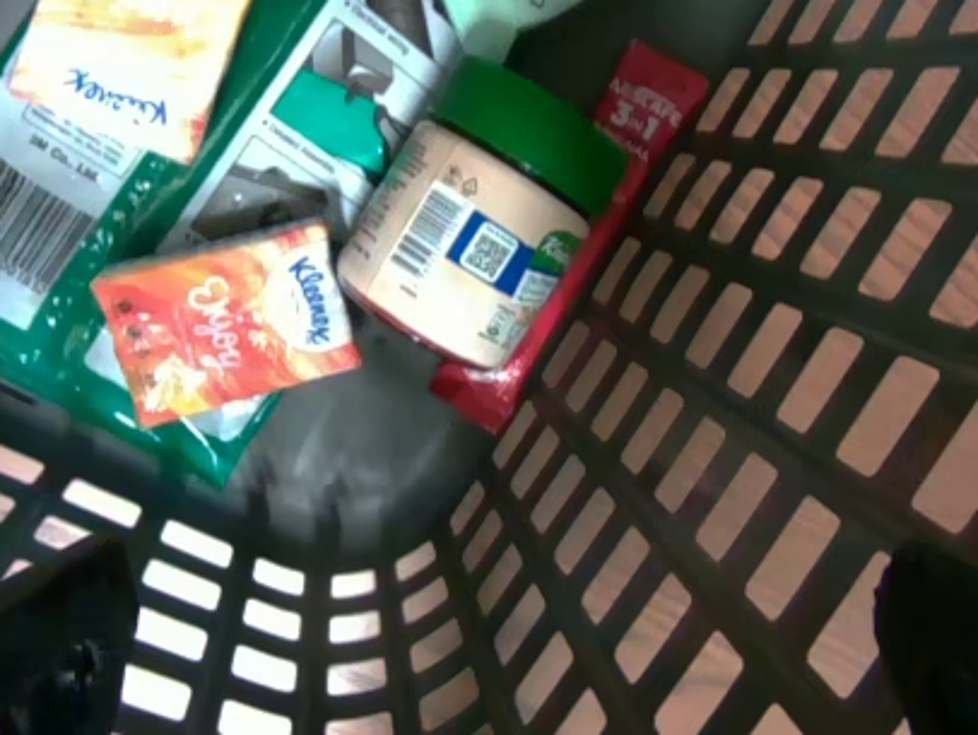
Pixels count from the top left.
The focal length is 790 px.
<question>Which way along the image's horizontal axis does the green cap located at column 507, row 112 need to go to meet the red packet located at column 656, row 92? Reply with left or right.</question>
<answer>right</answer>
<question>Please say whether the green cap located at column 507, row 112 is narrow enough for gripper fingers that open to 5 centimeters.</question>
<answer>yes</answer>
